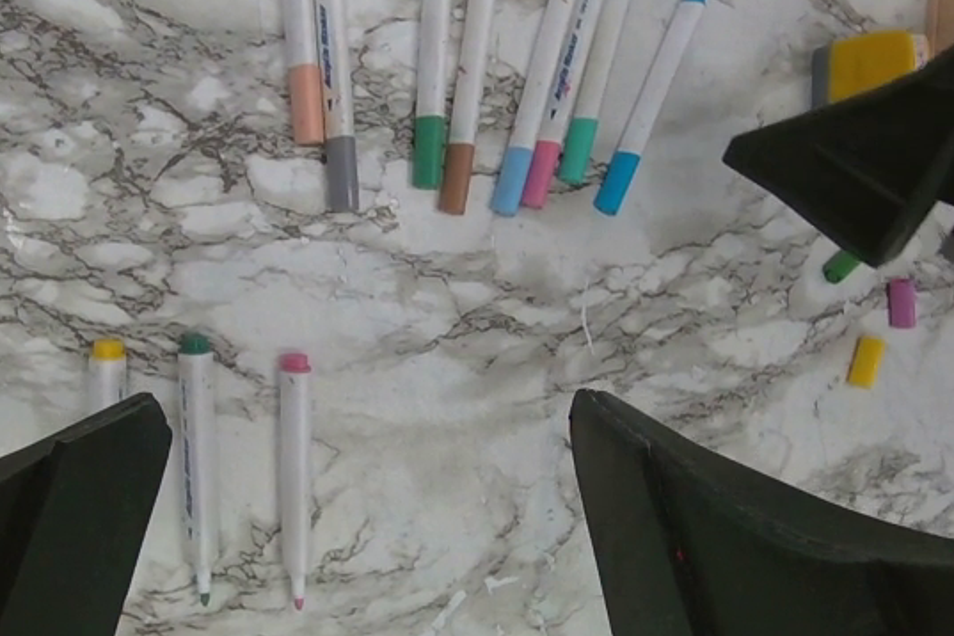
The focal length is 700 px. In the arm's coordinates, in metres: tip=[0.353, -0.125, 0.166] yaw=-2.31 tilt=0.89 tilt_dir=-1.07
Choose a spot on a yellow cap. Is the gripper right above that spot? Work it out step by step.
Yellow cap: at (107, 350)
Spot straight below the gripper: (244, 347)
Error right in the image ~ -0.052 m
Error up in the image ~ 0.001 m
Image right, in the arm's axes = (cos(yaw), sin(yaw)) = (cos(-2.31), sin(-2.31)) = (-0.674, -0.739)
Image up, in the arm's axes = (-sin(yaw), cos(yaw)) = (0.739, -0.674)
Move = error right * image right + error up * image up = -0.052 * (-0.674, -0.739) + 0.001 * (0.739, -0.674) = (0.036, 0.038) m
Target = tip + move = (0.353, -0.125) + (0.036, 0.038) = (0.389, -0.087) m
Length of the move = sqrt(0.036**2 + 0.038**2) = 0.052 m
Lined up (within 0.02 m)? 0.052 >= 0.02, so no
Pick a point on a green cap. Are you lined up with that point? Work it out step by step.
Green cap: at (427, 125)
Spot straight below the gripper: (244, 347)
Error right in the image ~ 0.077 m
Error up in the image ~ 0.095 m
Image right, in the arm's axes = (cos(yaw), sin(yaw)) = (cos(-2.31), sin(-2.31)) = (-0.674, -0.739)
Image up, in the arm's axes = (-sin(yaw), cos(yaw)) = (0.739, -0.674)
Move = error right * image right + error up * image up = 0.077 * (-0.674, -0.739) + 0.095 * (0.739, -0.674) = (0.018, -0.121) m
Target = tip + move = (0.353, -0.125) + (0.018, -0.121) = (0.371, -0.246) m
Length of the move = sqrt(0.018**2 + (-0.121)**2) = 0.122 m
Lined up (within 0.02 m)? 0.122 >= 0.02, so no
